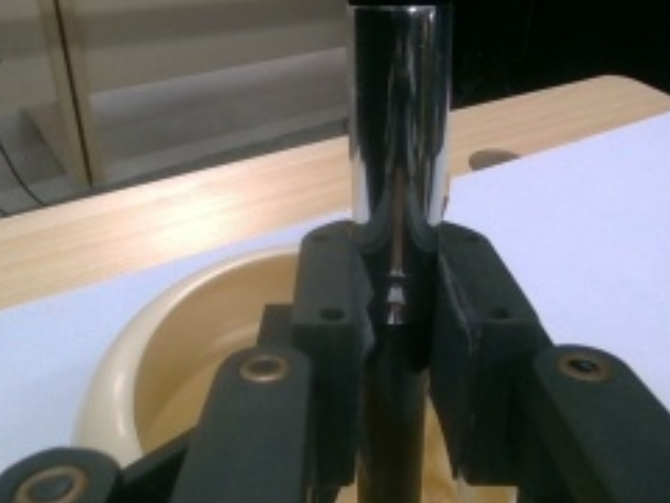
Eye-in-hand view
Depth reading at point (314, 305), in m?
about 0.080m
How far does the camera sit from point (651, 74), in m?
about 1.101m
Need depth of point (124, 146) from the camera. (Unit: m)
about 1.494m
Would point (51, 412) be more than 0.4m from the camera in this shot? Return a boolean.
false
